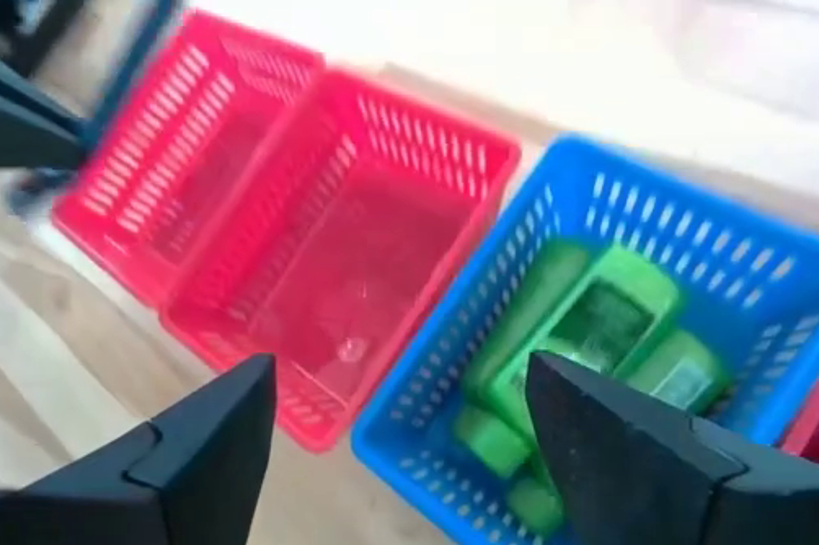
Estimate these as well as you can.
Is the end red basket at column 341, row 237 less than 5.5 inches away from the gripper tips or not? Write 1 for yes and 0 for no. 0
Forward distance along the tool axis, fingertips to the barcode label at column 686, row 381? Tell me briefly. 3.1 inches or so.
Give the depth of the blue basket at column 777, row 286 relative to the camera. Tell me briefly. Depth: 7.6 inches.
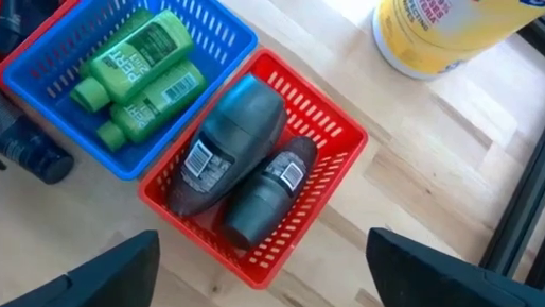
Is the blue basket at column 41, row 75 less than 7 inches away from the gripper tips or not? Write 1 for yes and 0 for no. 0
Forward distance along the tool axis, fingertips to the red basket at column 319, row 121? Tell me briefly. 7.9 inches or so.
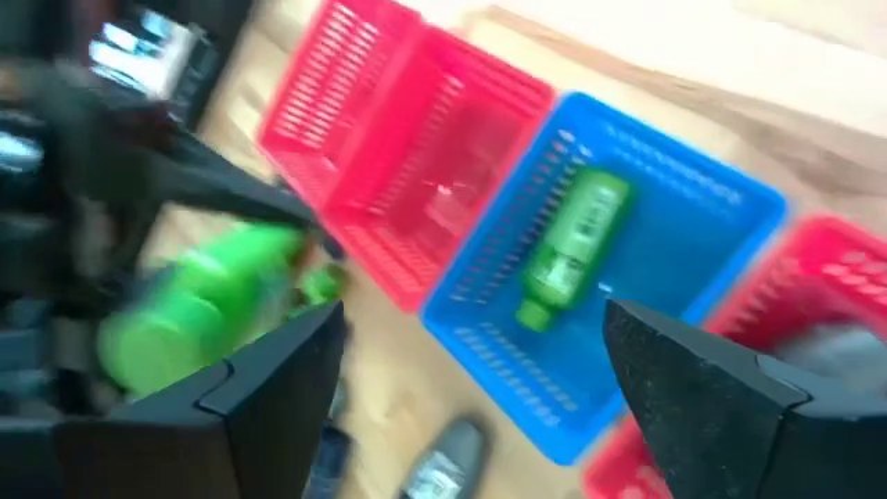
Is the green bottle at column 568, row 254 less than 10 inches away from the gripper tips or not? Write 1 for yes and 0 for no. 1
Forward distance along the tool axis, fingertips to the red basket at column 405, row 118? Tell me briefly. 9.3 inches or so.
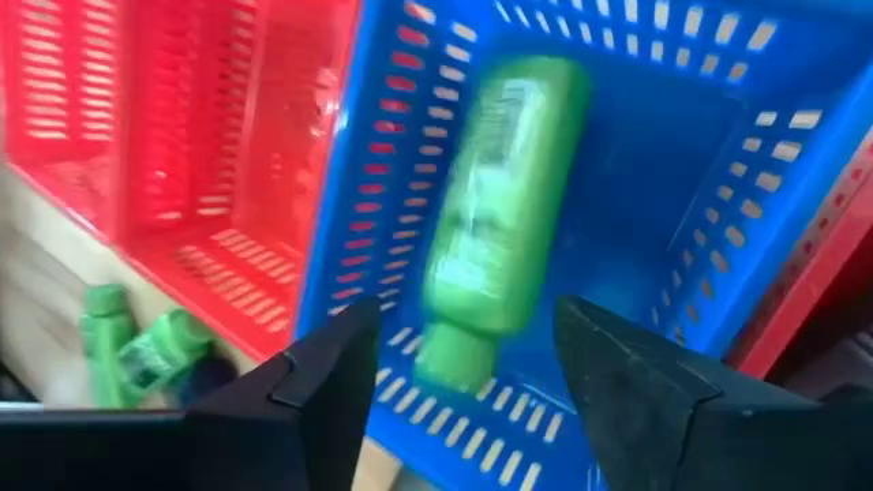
Is the blue basket at column 729, row 116 less than 8 inches away from the gripper tips or not? Write 1 for yes and 0 for no. 1
Forward distance along the tool axis, fingertips to the red basket at column 59, row 33? Tell me briefly. 6.7 inches or so.
